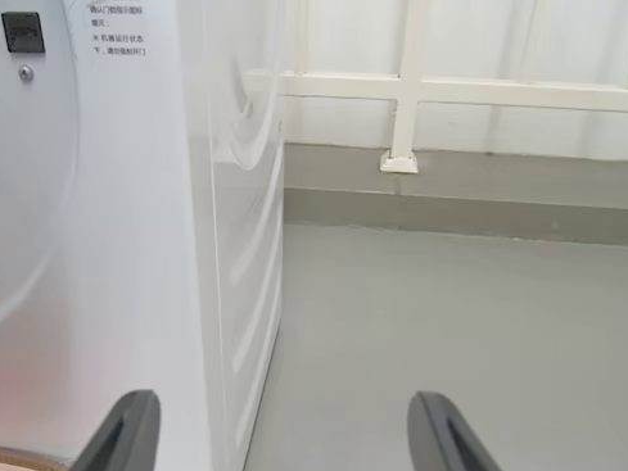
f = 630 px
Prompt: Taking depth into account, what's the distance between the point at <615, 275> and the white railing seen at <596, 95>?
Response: 1.2 ft.

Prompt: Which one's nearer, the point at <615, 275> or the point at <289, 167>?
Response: The point at <615, 275>.

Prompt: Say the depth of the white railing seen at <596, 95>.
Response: 4.3 ft.

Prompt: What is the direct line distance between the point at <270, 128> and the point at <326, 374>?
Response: 1.2 ft.

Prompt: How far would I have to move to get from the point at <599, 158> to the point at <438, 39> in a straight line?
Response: 1.5 ft.

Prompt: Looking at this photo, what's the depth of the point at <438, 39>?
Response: 4.6 ft.

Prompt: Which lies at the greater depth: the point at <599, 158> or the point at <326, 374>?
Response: The point at <599, 158>.

